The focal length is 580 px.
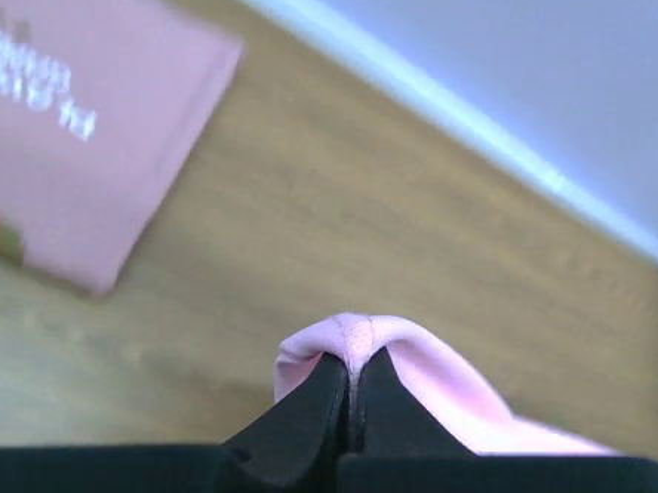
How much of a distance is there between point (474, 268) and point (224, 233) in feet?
0.76

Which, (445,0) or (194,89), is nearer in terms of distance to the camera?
(194,89)

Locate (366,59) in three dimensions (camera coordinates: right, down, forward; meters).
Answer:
(0.036, -0.173, 0.547)

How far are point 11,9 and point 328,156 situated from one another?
236mm

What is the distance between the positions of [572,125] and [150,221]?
40.0 centimetres

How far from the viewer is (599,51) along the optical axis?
1.561ft

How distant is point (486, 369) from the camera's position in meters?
0.50

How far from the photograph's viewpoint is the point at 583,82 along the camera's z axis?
508mm

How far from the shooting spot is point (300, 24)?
0.53 m

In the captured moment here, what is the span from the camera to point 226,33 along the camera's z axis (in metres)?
0.49

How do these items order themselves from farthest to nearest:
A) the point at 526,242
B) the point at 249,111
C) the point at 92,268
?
1. the point at 526,242
2. the point at 249,111
3. the point at 92,268

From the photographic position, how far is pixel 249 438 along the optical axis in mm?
83

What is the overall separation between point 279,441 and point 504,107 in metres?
0.54

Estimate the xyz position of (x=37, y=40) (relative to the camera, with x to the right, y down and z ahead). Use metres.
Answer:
(-0.182, -0.129, 0.386)

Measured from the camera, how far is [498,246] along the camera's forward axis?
54.7 cm

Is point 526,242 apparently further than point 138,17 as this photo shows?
Yes

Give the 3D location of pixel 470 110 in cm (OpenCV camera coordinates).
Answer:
(14.3, -13.7, 57.9)

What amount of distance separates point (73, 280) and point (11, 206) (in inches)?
2.09

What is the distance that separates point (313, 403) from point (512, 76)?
50.2cm

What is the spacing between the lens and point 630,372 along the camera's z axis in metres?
0.57

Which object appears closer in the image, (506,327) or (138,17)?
(138,17)

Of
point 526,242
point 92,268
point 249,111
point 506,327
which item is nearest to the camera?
point 92,268

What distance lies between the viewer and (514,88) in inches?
21.31
